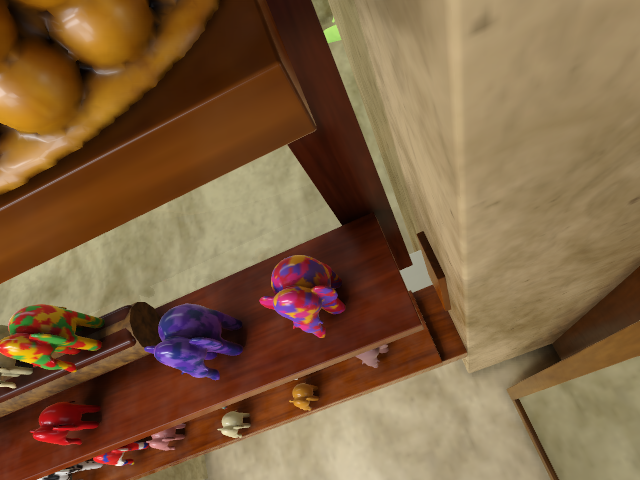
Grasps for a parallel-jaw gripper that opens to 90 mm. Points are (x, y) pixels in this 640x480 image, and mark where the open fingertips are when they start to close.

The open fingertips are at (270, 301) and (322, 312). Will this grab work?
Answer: Yes

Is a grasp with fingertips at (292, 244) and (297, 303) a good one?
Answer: No

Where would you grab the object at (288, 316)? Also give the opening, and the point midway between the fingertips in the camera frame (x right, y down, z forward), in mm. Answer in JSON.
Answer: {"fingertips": [[271, 293], [320, 258]], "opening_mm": 84, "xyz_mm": [-33, 50, 588]}

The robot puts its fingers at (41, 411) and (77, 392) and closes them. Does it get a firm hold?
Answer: No

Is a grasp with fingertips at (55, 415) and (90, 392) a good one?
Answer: No

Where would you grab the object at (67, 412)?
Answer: [[57, 447], [59, 398]]

